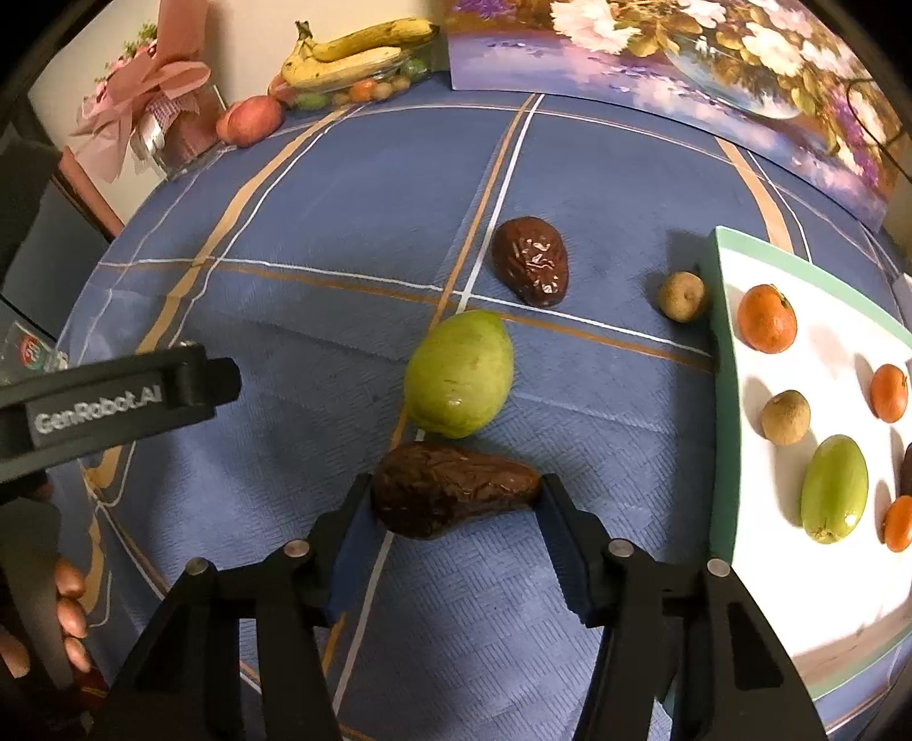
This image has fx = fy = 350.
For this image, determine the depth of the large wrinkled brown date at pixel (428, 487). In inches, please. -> 4.1 inches
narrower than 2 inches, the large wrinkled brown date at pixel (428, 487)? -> Yes
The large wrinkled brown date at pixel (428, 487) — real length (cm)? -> 5.2 centimetres
